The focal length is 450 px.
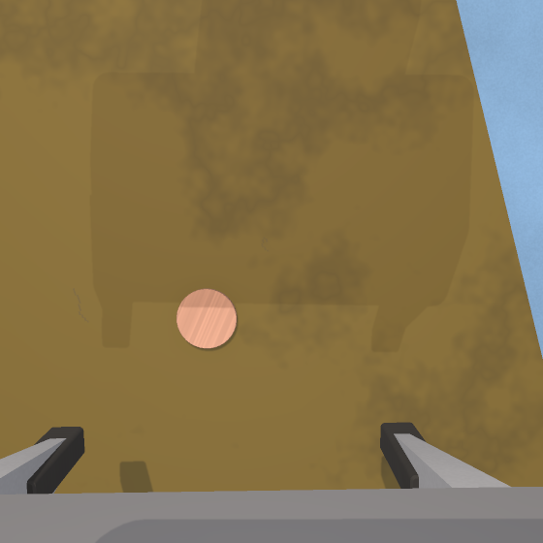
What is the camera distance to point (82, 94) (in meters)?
0.154

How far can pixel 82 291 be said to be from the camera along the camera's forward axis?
16.0cm

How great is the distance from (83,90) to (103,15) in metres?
0.026

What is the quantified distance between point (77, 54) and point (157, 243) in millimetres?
70

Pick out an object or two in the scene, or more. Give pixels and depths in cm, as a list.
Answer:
- coin [207, 318]: 15.8 cm

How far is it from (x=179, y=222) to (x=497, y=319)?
0.385ft

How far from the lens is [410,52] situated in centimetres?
15.1

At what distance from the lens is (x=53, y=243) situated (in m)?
0.159

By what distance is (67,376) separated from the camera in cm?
16.3

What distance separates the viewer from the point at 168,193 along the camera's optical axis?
0.513 ft

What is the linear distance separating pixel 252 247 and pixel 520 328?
0.324 feet

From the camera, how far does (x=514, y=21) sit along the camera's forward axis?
0.151 m

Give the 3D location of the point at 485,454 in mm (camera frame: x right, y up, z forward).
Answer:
(78, -66, 163)

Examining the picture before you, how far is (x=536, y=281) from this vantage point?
0.520 feet

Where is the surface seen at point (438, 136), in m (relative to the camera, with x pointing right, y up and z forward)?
(0.057, 0.046, 0.153)
